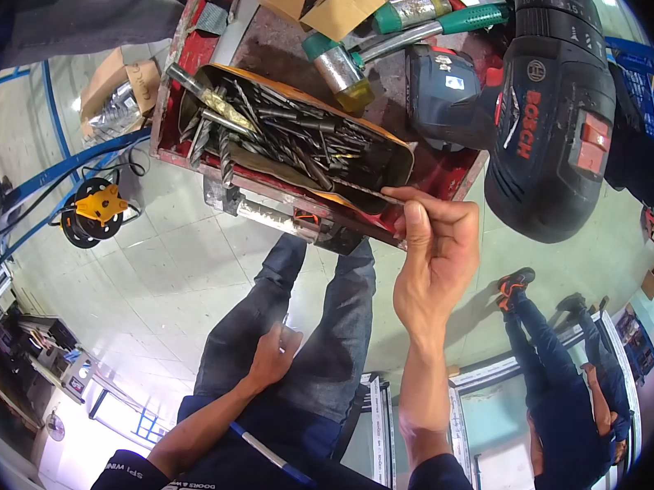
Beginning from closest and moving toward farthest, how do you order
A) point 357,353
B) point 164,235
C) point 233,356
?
1. point 233,356
2. point 357,353
3. point 164,235

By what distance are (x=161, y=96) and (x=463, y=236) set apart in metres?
0.31

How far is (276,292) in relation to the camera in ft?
2.22

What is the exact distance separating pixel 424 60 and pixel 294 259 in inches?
27.89

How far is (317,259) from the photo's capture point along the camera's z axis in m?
1.16

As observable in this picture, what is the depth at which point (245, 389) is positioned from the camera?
1.213 feet

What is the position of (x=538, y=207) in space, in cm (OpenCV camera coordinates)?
(9.3, -1.5, 8.1)

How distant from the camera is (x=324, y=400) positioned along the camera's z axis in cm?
42.5

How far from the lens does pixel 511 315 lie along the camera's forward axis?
45.72 inches

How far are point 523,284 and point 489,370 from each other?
2.926 feet

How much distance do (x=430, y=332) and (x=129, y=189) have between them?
1.36 meters

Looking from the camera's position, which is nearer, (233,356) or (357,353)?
(233,356)

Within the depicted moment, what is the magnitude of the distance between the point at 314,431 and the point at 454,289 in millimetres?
399

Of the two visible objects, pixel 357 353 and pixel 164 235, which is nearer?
pixel 357 353

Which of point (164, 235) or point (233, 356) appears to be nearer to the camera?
point (233, 356)

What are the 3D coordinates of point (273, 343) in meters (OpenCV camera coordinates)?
(-0.095, 0.178, 0.426)

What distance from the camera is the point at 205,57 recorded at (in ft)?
0.70

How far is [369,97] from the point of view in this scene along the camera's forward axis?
8.73 inches

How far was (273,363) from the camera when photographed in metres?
0.40

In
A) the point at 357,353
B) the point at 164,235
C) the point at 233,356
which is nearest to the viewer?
the point at 233,356

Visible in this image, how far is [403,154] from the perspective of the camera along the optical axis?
10.72 inches

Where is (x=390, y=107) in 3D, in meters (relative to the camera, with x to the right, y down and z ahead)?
(0.074, -0.155, 0.251)

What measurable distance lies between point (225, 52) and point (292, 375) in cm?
54.2
